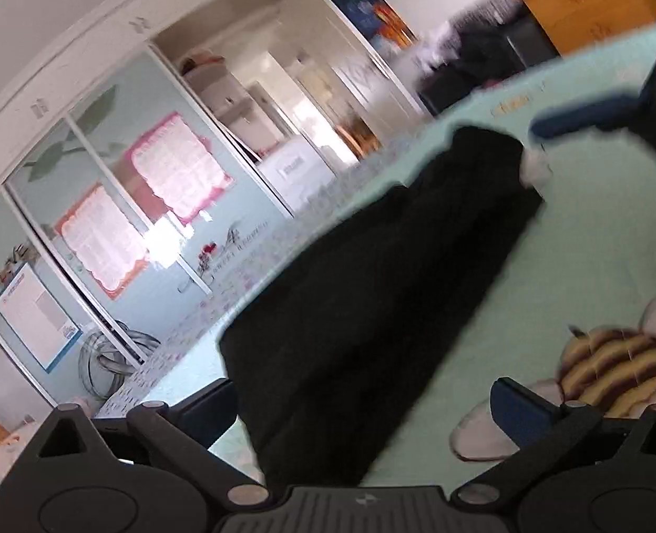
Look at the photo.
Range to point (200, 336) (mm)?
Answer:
roughly 947mm
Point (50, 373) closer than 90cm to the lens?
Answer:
no
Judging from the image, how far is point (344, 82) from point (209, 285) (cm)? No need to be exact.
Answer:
roughly 205cm
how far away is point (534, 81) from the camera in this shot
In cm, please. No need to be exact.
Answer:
roughly 61cm
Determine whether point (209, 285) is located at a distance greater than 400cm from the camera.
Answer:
no
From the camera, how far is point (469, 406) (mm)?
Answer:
roughly 173mm
